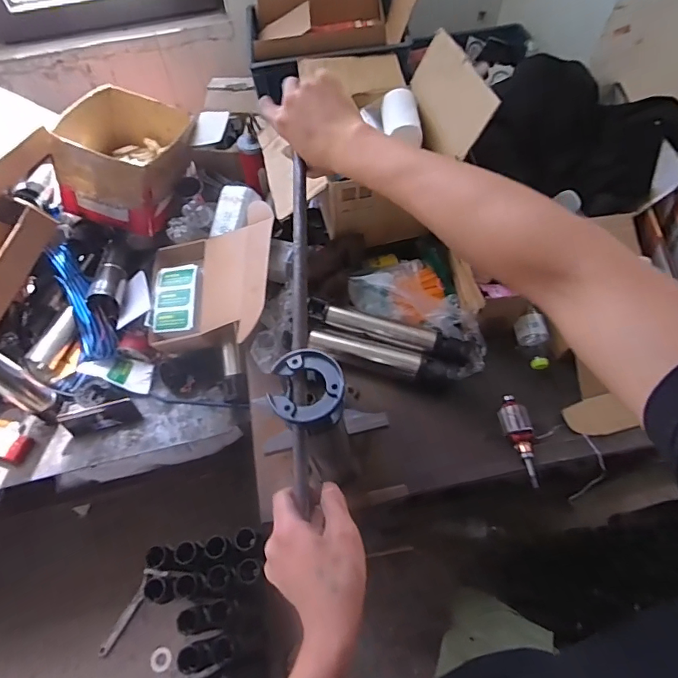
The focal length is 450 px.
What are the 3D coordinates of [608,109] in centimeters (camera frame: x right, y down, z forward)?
(62.8, -53.4, 103.8)

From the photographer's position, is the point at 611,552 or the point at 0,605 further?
the point at 0,605

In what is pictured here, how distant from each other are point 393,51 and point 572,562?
136.4cm

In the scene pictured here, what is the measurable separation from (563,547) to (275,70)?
1421 millimetres

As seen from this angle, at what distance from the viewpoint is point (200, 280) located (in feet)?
3.49

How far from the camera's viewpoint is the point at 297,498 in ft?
1.39

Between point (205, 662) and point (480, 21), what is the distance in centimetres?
209.5

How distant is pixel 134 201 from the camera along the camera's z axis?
1.08 meters

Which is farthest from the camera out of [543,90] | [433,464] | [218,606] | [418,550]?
[418,550]

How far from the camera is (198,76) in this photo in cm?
143.0

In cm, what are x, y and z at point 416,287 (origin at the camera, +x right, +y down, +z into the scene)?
(15.9, -10.7, 91.6)

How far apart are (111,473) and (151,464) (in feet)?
0.47

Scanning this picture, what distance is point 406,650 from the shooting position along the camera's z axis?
1.39 m

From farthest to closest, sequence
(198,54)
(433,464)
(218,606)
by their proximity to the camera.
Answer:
(198,54) → (218,606) → (433,464)

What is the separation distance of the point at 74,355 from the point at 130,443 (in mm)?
272

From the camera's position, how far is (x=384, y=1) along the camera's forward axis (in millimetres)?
1280

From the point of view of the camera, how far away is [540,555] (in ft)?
3.86

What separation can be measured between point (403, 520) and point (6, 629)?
130.5cm

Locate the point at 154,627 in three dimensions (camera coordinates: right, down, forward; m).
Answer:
(-0.580, 0.907, 1.397)

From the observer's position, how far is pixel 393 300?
1002 mm

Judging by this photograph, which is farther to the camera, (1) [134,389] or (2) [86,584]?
(2) [86,584]

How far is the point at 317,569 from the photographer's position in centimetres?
35.9
